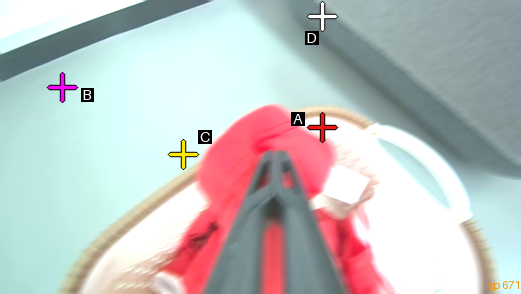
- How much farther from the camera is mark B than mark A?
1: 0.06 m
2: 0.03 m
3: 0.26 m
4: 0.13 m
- 4
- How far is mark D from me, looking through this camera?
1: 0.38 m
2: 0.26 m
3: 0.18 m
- 1
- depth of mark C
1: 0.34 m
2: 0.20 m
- 1
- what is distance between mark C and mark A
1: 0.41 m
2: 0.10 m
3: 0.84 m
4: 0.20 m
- 4
